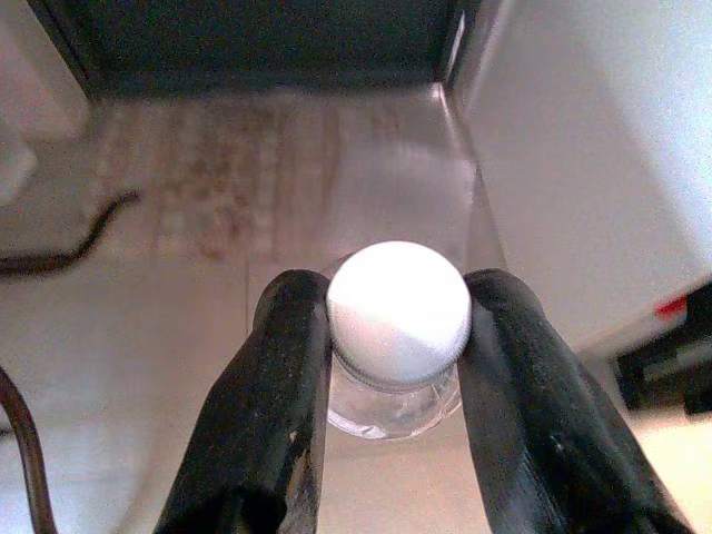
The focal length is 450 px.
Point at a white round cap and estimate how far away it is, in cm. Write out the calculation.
Location: (398, 324)
Edges: (398, 241), (398, 385)
Span in the image = 385 - 241 = 144 px
Physical span: about 2.7 cm
Distance from the camera = focal length * physical span / span in the image = 450 * 2.7 / 144 = 8.4 cm
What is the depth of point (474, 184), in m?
0.934
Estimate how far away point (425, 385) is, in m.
0.082
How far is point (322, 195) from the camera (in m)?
0.897
